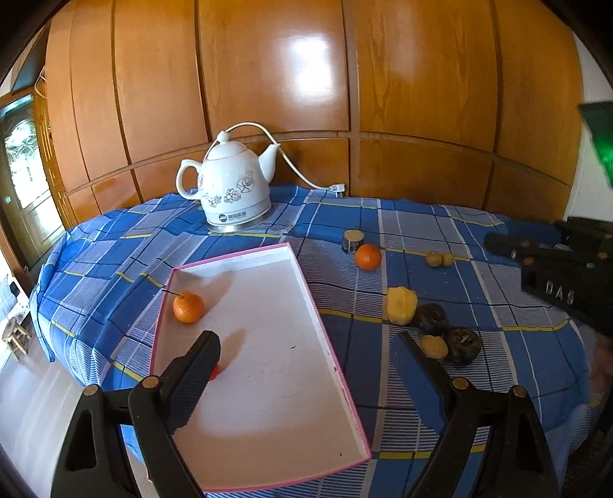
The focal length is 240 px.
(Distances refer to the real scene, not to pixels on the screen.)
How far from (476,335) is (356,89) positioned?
52.7cm

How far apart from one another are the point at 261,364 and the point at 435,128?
585 mm

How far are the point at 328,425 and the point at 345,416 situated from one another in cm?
1.7

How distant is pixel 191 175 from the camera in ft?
2.069

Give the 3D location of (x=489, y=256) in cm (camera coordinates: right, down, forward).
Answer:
(35.2, -2.0, 34.7)

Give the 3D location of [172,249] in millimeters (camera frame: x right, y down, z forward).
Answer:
(-260, -35, 410)

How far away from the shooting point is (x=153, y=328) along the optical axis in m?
0.268

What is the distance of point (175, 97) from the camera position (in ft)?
1.519

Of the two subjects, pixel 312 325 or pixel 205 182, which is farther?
pixel 205 182

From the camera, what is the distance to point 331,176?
56.1cm

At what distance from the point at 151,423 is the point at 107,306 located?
0.387 meters

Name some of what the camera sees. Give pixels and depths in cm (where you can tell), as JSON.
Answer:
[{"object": "tomato", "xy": [215, 374]}, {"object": "blue checked cloth", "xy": [479, 238], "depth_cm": 39.5}, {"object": "white kettle", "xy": [234, 192], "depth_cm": 41.0}, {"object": "stool", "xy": [15, 337]}, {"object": "short cut cylinder", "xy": [353, 240], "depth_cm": 36.0}]

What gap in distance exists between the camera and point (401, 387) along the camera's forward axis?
19.5 centimetres

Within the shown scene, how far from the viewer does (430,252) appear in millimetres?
340

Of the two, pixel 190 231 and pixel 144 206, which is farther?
pixel 144 206

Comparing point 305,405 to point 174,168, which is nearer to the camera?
point 305,405

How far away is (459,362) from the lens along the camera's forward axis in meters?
0.197

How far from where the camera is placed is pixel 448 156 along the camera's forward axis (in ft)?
1.487
